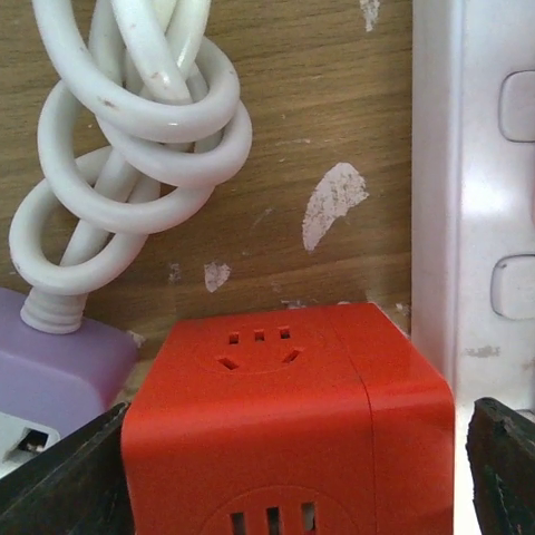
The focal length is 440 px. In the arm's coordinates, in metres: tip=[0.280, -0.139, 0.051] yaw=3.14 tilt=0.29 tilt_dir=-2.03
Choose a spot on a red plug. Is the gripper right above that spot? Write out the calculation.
Red plug: pixel (303, 420)
Spot straight below the gripper: (307, 428)
Gap right in the image ≈ -0.003 m
Gap up in the image ≈ 0.013 m
Image right, in the arm's axes = (cos(yaw), sin(yaw)) = (cos(3.14), sin(3.14)) = (-1.000, 0.002)
Image up, in the arm's axes = (-sin(yaw), cos(yaw)) = (-0.002, -1.000)
Move = gap right × image right + gap up × image up = -0.003 × (-1.000, 0.002) + 0.013 × (-0.002, -1.000) = (0.003, -0.013) m
New position = tip + move = (0.280, -0.139) + (0.003, -0.013) = (0.283, -0.152) m
Distance to move = √(0.003² + (-0.013)²) = 0.013 m
Lined up (within 0.02 m)? 0.013 < 0.02, so yes
